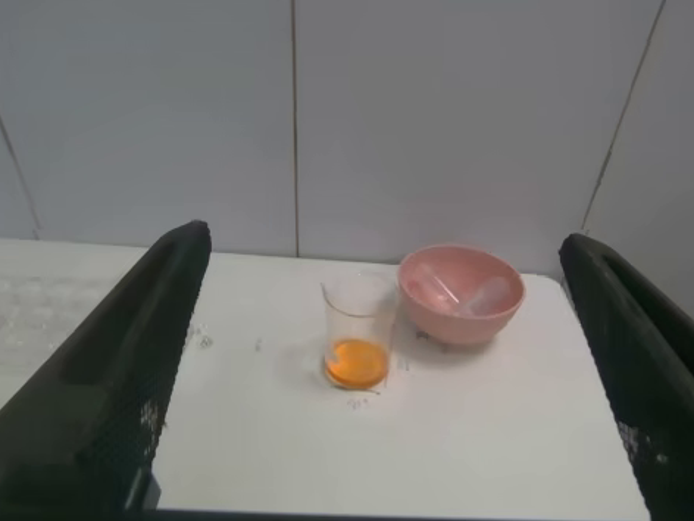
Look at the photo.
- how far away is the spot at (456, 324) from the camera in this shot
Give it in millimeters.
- Close to 515 mm.
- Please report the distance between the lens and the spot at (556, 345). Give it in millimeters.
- 584 mm, roughly.
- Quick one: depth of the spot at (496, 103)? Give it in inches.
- About 22.8 in from the camera.
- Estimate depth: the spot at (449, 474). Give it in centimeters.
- 43.4 cm from the camera.
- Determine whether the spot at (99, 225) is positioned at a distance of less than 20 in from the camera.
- No
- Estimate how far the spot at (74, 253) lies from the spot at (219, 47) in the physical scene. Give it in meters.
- I get 0.393 m.
